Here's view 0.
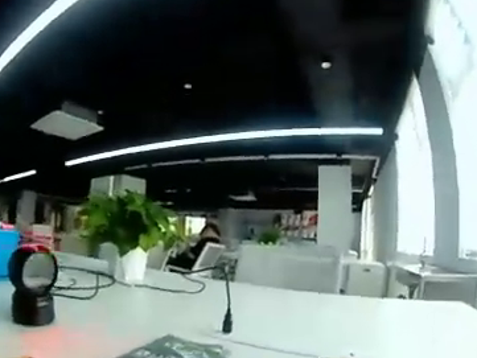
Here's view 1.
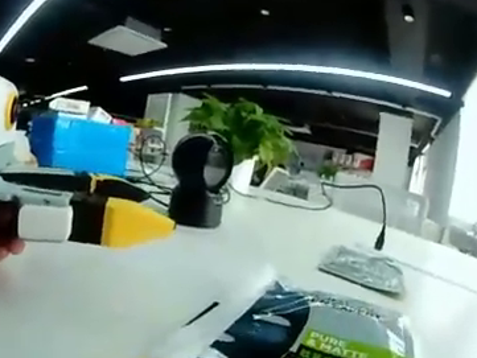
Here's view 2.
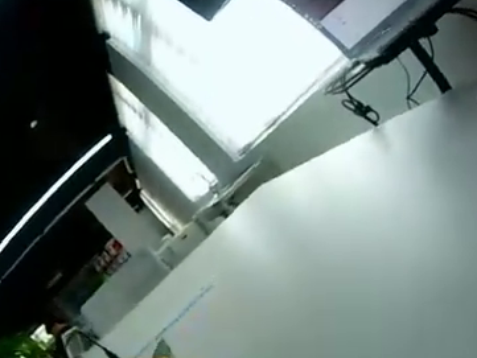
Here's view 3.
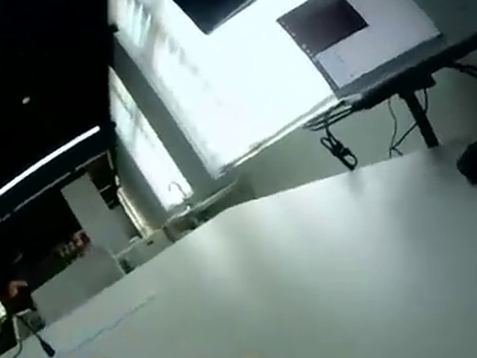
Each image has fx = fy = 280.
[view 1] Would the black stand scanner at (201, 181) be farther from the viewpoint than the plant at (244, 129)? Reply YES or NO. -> NO
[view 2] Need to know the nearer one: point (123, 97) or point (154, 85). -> The nearer one is point (154, 85).
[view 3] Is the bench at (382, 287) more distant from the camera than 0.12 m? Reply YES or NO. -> YES
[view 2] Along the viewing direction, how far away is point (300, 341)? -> It's roughly 0.19 m from the lens.
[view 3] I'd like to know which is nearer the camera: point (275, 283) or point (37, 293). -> The nearer one is point (275, 283).
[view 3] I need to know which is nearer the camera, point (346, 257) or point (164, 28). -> Looks like point (346, 257).
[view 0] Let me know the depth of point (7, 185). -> 4.47 m, roughly.
